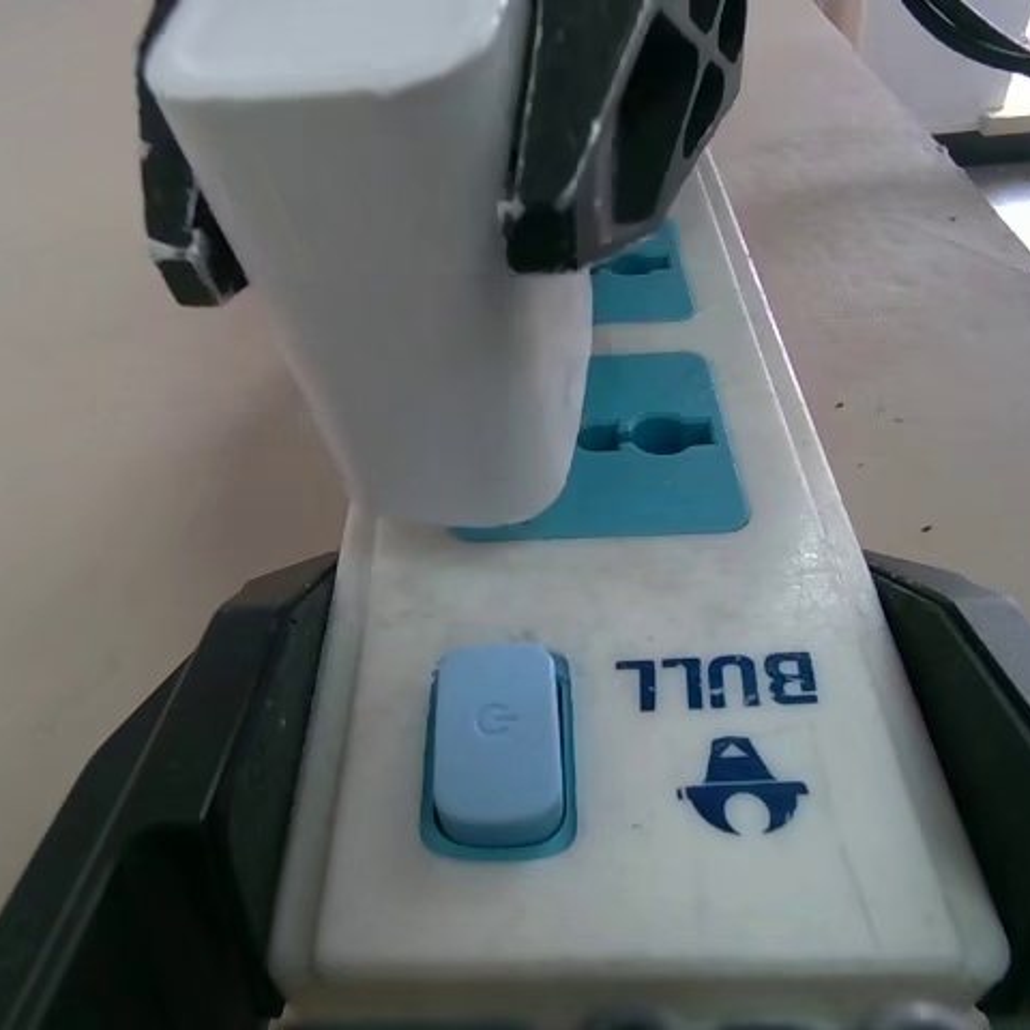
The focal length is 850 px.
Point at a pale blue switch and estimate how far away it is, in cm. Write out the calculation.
Position in the image: (496, 702)
Edges: (498, 646), (498, 846)
Span in the image = 846 - 646 = 200 px
Real span ~ 1.8 cm
Distance from the camera = focal length * real span / span in the image = 850 * 1.8 / 200 = 7.7 cm
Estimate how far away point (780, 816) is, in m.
0.071
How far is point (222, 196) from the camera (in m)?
0.060
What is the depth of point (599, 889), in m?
0.068
